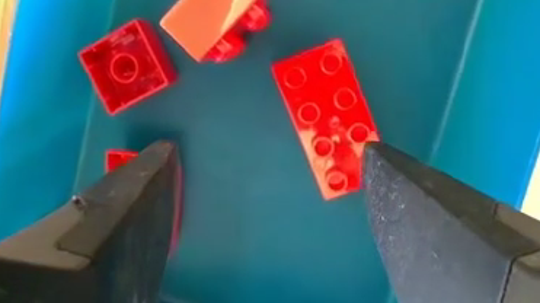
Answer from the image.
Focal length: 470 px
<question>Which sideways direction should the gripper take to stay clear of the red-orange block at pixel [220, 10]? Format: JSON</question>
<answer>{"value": "right"}</answer>
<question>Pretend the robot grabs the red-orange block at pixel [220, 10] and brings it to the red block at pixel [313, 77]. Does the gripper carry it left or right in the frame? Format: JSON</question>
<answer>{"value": "right"}</answer>
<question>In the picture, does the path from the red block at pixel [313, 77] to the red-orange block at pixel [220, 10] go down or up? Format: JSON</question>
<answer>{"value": "up"}</answer>
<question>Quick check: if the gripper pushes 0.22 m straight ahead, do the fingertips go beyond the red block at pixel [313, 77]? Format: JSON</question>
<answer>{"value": true}</answer>
